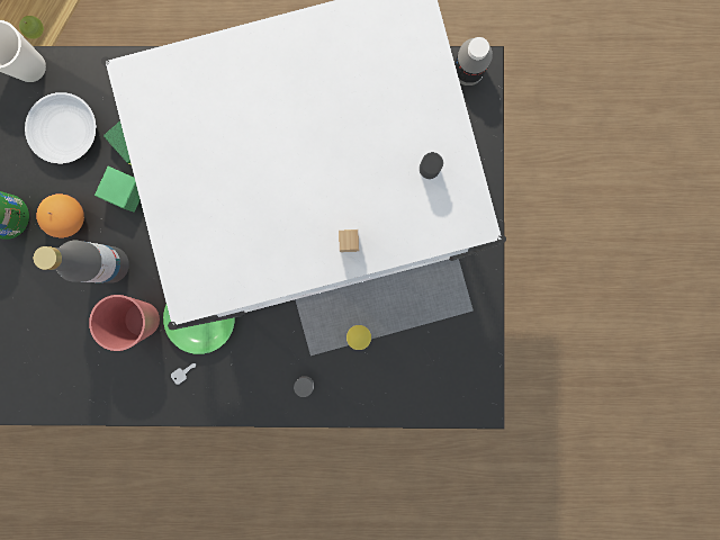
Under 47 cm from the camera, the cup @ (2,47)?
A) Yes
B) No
B
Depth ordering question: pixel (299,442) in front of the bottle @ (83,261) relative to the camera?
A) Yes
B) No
B
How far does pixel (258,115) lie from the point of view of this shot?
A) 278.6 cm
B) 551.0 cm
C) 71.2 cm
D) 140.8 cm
C
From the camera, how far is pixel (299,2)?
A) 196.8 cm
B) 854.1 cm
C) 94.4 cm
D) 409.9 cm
A
